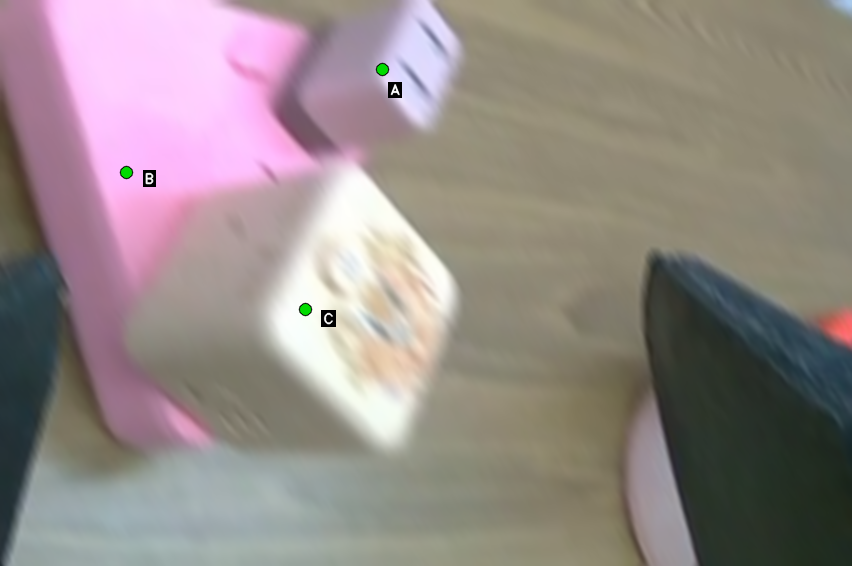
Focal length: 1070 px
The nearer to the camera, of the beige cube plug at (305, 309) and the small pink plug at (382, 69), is the beige cube plug.
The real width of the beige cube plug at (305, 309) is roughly 3.0 inches.
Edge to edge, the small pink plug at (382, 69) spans 2.1 inches.
